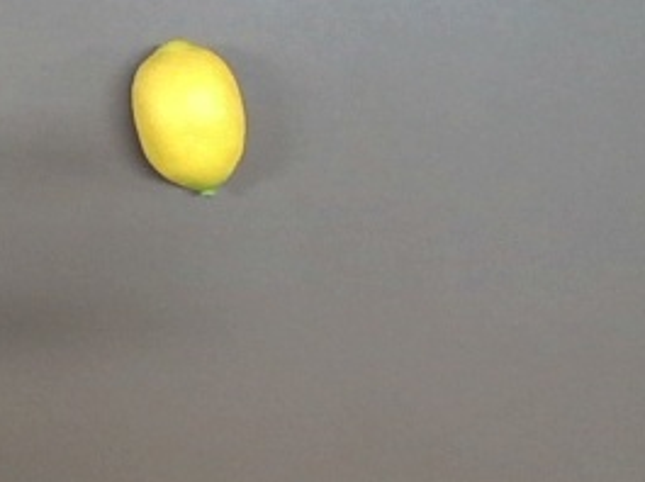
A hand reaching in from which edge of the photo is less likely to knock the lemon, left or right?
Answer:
right
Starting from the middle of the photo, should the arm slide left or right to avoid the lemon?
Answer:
right
